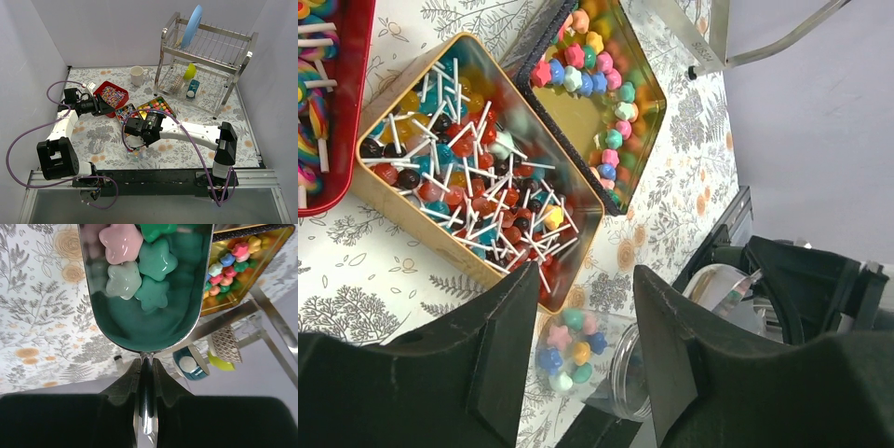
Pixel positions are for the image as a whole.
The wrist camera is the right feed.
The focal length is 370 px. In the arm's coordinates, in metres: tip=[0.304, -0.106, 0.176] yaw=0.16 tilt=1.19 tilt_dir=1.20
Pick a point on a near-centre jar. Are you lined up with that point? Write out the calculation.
Near-centre jar: pixel (578, 354)
Spot straight below the gripper: (403, 260)
Error right in the image ≈ 0.133 m
Error up in the image ≈ -0.085 m
Image right, in the arm's axes = (cos(yaw), sin(yaw)) = (cos(0.16), sin(0.16)) = (0.987, 0.159)
Image up, in the arm's axes = (-sin(yaw), cos(yaw)) = (-0.159, 0.987)
Move = error right × image right + error up × image up = 0.133 × (0.987, 0.159) + (-0.085) × (-0.159, 0.987) = (0.145, -0.063) m
Goal = tip + move = (0.304, -0.106) + (0.145, -0.063) = (0.449, -0.169) m
Distance to move = √(0.145² + (-0.063)²) = 0.158 m
Lined up (within 0.02 m)? 0.158 ≥ 0.02, so no
